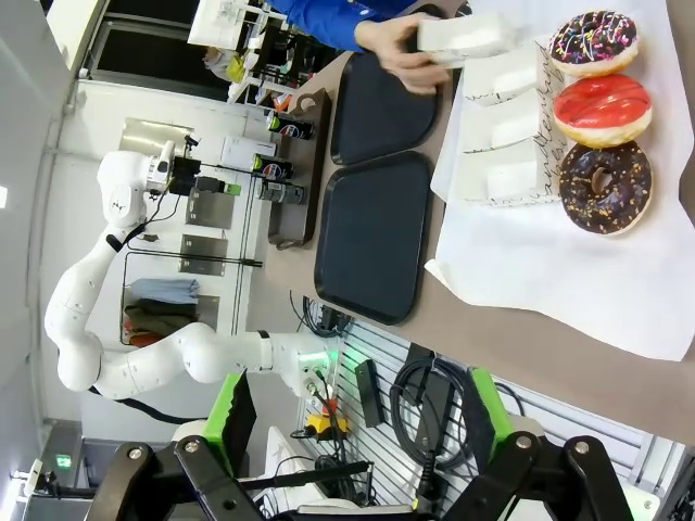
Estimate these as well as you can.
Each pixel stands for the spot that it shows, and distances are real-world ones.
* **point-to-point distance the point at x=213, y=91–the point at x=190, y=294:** 8.0 feet
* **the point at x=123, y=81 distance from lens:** 12.4 feet
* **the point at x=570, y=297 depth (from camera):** 1.1 feet
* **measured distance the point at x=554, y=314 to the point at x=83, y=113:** 16.1 feet
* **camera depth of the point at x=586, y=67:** 0.8 feet
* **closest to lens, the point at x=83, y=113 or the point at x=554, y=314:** the point at x=554, y=314
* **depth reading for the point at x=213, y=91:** 13.9 feet
